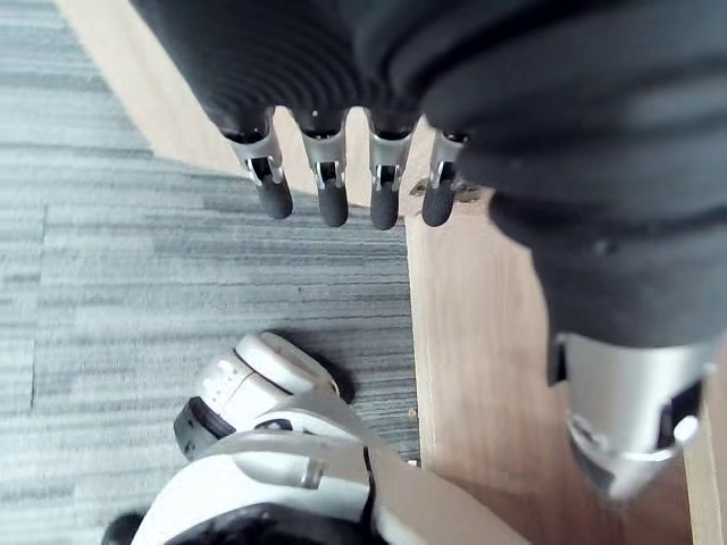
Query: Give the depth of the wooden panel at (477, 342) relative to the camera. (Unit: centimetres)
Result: 60.5
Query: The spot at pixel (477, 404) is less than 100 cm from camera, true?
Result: yes
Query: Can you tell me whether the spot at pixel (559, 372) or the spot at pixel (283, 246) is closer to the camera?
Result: spot at pixel (559, 372)
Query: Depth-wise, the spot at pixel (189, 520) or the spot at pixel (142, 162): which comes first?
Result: spot at pixel (189, 520)
